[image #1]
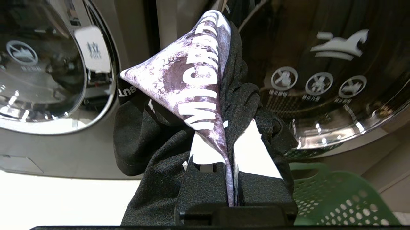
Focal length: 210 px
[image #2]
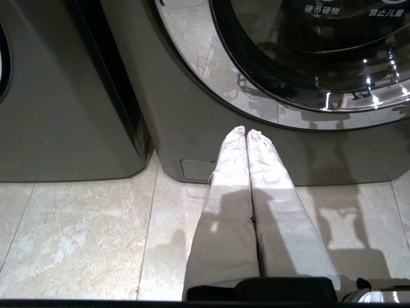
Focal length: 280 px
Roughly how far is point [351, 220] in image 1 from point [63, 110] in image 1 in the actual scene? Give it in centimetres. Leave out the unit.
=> 85.5
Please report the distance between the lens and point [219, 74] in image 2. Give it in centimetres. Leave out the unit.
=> 39.7
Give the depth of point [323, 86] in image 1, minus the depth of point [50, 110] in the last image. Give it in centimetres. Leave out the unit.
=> -7.7
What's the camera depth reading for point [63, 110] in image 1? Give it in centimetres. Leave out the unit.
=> 55.1
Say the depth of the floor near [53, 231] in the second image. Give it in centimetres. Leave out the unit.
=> 75.5
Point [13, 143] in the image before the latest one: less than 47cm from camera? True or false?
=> False.
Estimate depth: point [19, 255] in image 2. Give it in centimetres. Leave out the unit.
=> 73.1
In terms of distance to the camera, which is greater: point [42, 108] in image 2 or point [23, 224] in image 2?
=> point [23, 224] in image 2
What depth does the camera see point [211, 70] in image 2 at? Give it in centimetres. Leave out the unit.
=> 39.1
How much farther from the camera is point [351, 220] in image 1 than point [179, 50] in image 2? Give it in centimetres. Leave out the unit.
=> 22.2
